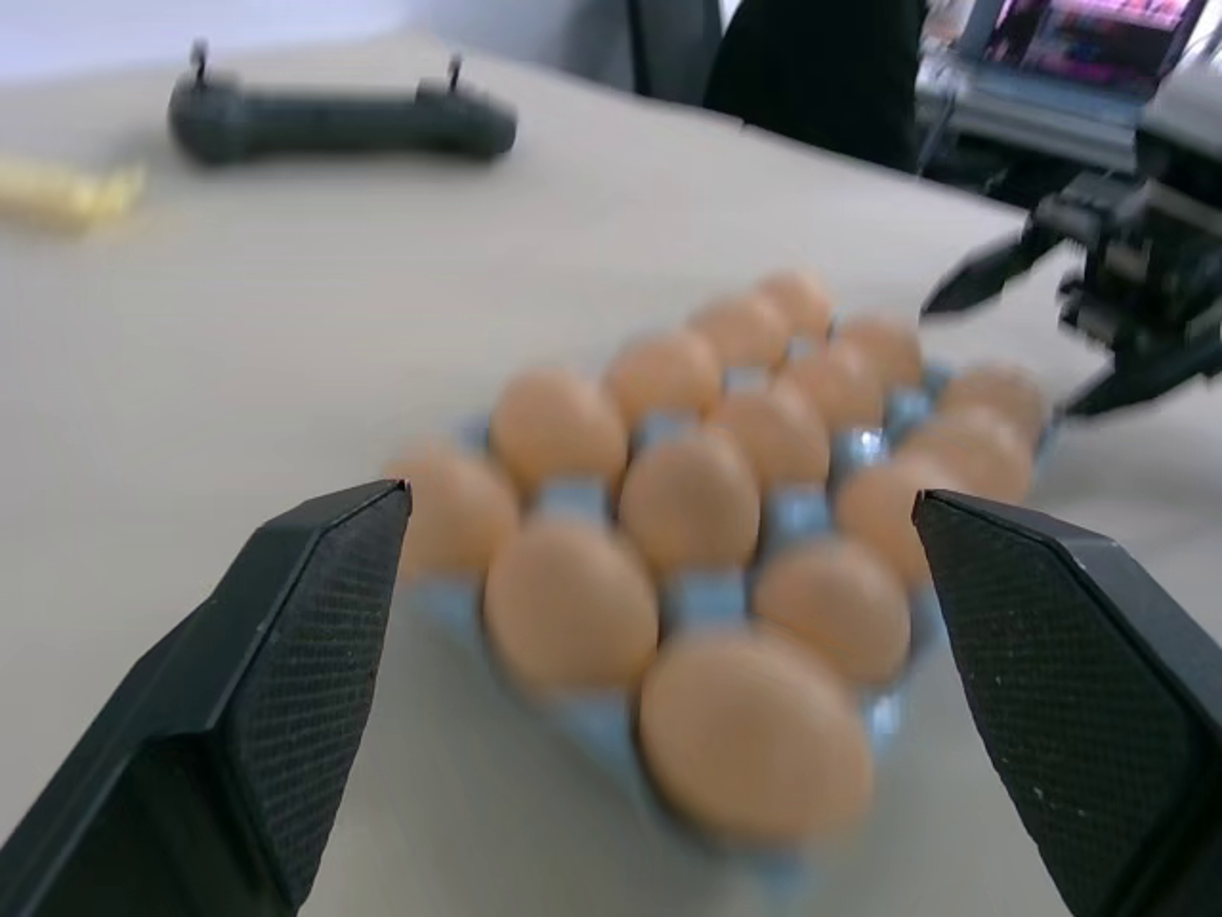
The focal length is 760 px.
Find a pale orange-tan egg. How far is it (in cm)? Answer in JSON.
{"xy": [558, 428], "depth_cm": 23.2}
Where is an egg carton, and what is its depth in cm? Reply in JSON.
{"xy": [701, 597], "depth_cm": 20.5}
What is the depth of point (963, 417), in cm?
25.5
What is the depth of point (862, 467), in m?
0.245
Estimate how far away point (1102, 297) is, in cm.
31.2
